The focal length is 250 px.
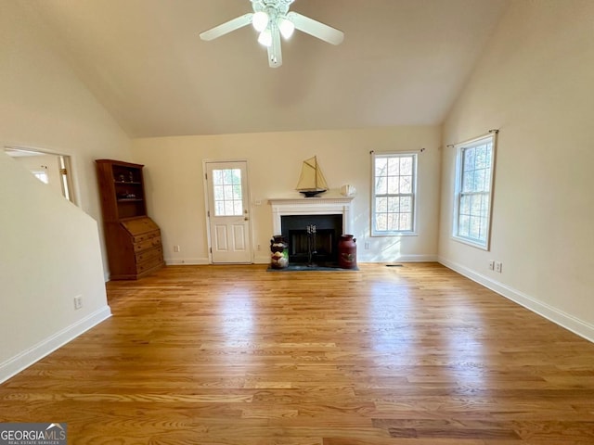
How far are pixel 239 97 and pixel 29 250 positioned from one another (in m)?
3.18

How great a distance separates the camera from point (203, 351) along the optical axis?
210 cm

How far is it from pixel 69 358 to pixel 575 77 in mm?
5027

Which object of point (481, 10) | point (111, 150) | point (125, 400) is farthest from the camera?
point (111, 150)

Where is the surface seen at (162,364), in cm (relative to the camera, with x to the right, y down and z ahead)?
(-107, 113, 196)

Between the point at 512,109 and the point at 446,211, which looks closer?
the point at 512,109

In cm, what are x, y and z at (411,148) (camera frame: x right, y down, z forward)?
(205, -132, 442)

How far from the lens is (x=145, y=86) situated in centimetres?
374

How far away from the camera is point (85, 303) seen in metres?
2.53

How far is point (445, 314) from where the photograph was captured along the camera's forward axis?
2621 millimetres

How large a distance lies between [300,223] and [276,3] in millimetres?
3275

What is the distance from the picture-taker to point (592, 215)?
2109 millimetres

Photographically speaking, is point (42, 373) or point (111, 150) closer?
point (42, 373)

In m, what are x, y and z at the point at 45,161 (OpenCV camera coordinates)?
(-4.09, -0.99, 4.01)

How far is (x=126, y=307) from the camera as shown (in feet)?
9.93

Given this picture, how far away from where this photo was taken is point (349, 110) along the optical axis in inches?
162

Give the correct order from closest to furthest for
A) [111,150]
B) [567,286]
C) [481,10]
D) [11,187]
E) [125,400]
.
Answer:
[125,400], [11,187], [567,286], [481,10], [111,150]

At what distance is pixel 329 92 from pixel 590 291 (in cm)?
372

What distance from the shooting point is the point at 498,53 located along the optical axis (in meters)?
3.00

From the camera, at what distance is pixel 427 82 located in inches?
144

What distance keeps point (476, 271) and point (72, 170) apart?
6026 mm

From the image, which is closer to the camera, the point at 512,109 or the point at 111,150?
the point at 512,109

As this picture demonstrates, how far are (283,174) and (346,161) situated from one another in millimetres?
1191
